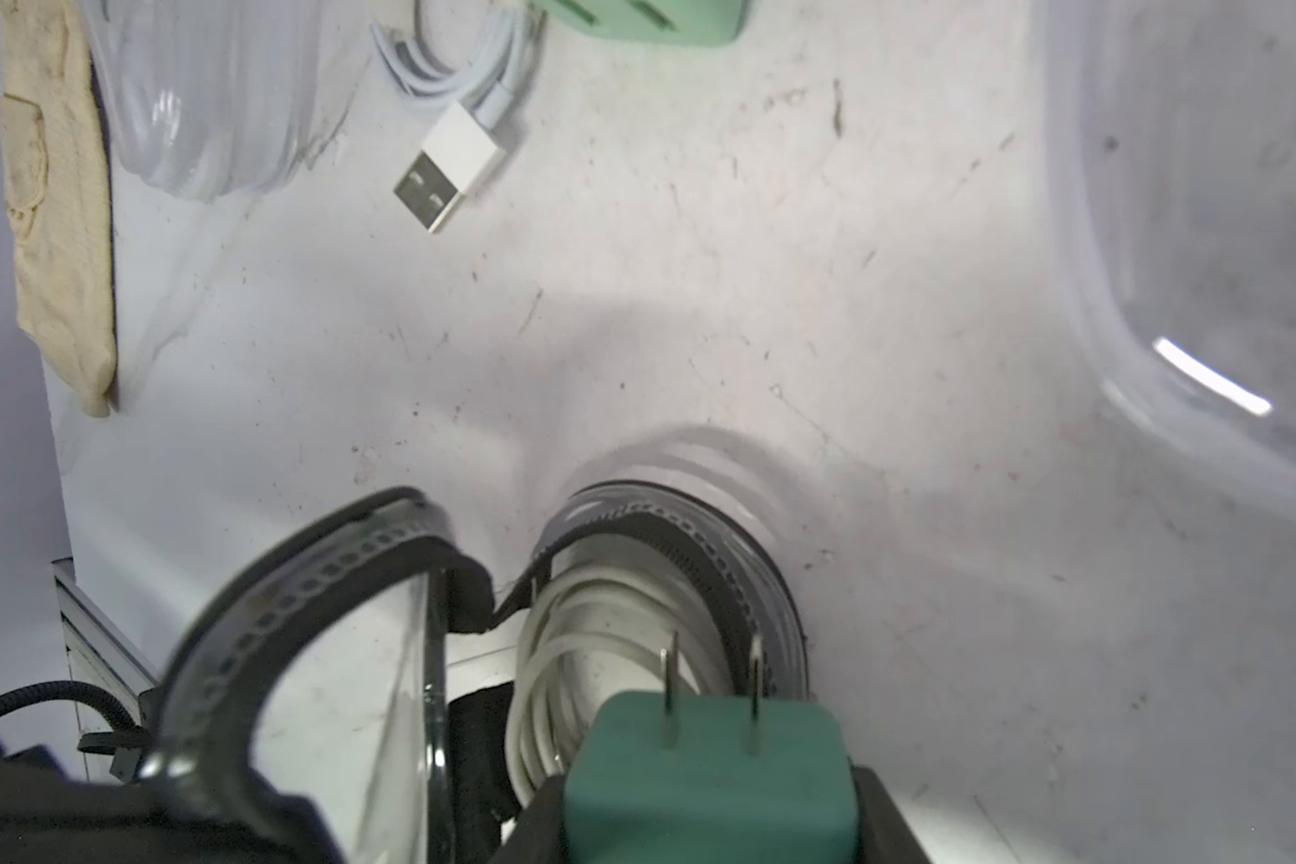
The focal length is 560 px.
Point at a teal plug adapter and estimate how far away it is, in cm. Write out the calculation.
Position in the image: (710, 774)
Edges: (566, 838), (858, 838)
Size in pixels = 858 - 566 = 292 px
True size ≈ 3.8 cm
Distance = focal length · true size / size in pixels = 560 · 3.8 / 292 = 7.3 cm
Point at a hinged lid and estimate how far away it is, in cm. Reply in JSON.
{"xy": [302, 580], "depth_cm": 7.5}
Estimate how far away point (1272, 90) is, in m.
0.071
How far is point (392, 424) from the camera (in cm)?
18.0
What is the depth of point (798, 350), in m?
0.108
